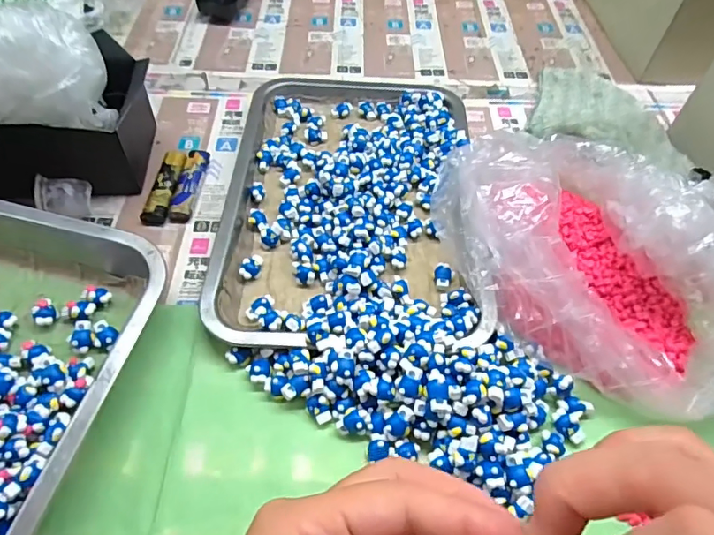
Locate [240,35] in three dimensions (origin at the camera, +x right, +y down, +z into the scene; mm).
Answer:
(-140, -280, 598)

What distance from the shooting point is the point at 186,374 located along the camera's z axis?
0.335 meters

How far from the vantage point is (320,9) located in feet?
2.120

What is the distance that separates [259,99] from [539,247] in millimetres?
311

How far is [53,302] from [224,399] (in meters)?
0.150

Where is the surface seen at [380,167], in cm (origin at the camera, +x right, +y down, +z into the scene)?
(2.1, -8.8, 43.7)

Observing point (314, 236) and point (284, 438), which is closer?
point (284, 438)

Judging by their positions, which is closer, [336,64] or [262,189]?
[262,189]

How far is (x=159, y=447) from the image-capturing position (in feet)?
1.001

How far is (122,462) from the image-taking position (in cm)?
30.0

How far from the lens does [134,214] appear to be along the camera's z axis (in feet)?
1.394

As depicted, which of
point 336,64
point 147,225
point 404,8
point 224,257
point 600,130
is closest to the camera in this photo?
point 224,257

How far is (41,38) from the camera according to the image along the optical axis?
32.3 centimetres

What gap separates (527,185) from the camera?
328 mm

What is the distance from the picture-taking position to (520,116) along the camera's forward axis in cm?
52.5

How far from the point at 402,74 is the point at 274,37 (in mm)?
166

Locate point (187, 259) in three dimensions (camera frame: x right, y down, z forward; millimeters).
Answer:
(-135, -6, 395)

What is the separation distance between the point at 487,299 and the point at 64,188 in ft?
1.124

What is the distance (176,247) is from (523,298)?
27.0 centimetres

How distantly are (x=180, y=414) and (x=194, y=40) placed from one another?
0.456 m

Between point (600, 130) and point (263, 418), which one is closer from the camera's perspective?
point (263, 418)

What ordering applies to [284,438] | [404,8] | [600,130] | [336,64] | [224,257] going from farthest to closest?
[404,8]
[336,64]
[600,130]
[224,257]
[284,438]

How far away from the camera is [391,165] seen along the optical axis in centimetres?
44.3
